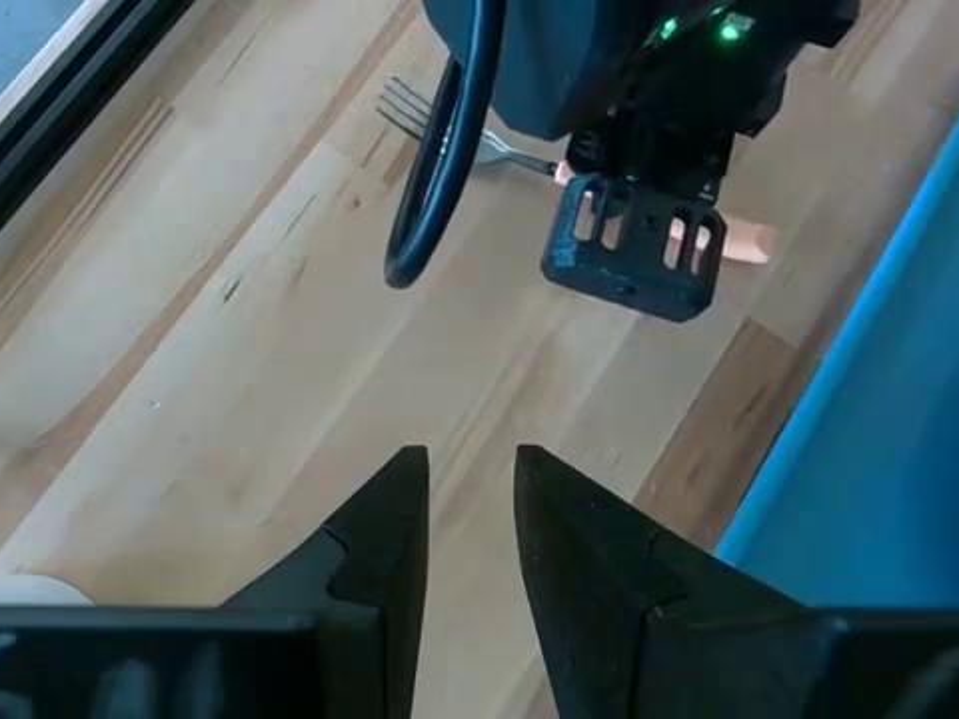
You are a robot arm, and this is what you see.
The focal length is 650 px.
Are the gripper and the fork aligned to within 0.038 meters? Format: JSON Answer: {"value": false}
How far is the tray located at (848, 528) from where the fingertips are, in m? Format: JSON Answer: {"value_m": 0.278}
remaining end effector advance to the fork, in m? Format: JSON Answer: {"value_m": 0.254}
